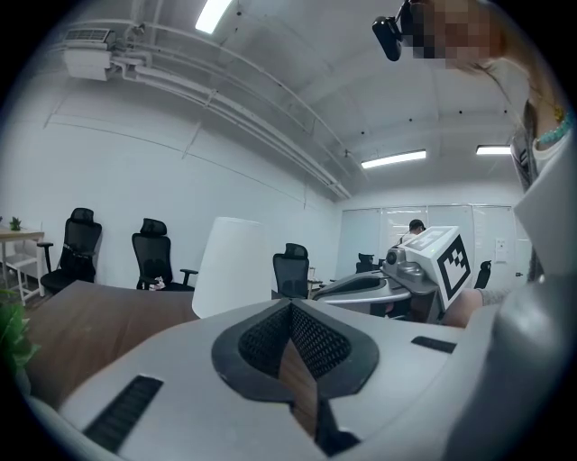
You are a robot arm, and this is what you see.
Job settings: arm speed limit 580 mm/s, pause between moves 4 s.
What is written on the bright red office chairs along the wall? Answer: The chairs are black, not red, and no writing is visible on them.
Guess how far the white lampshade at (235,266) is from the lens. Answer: 0.20 m
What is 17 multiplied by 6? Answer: 102
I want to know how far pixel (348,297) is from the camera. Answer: 0.12 m
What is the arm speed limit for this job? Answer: The arm speed limit is 580 mm/s.
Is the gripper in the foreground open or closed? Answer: The gripper looks open, with a gap between its two dark textured fingers.
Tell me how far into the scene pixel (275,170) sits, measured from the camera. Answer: 2.59 m
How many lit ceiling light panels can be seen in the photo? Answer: Three lit ceiling light panels can be seen.
